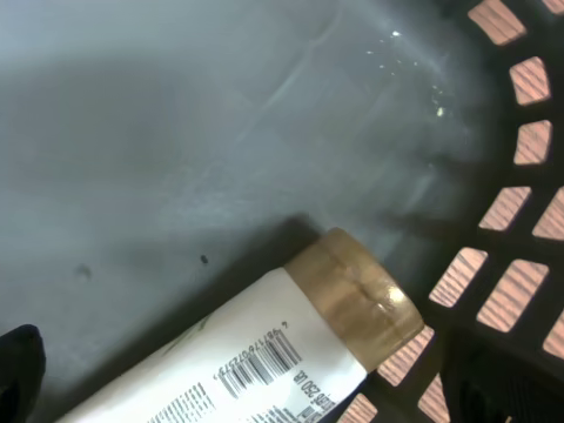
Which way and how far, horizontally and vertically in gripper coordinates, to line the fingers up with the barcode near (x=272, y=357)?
right 1.3 cm, down 2.1 cm
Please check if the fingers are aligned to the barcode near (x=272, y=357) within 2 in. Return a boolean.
true
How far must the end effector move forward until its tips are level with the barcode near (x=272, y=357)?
1.7 cm
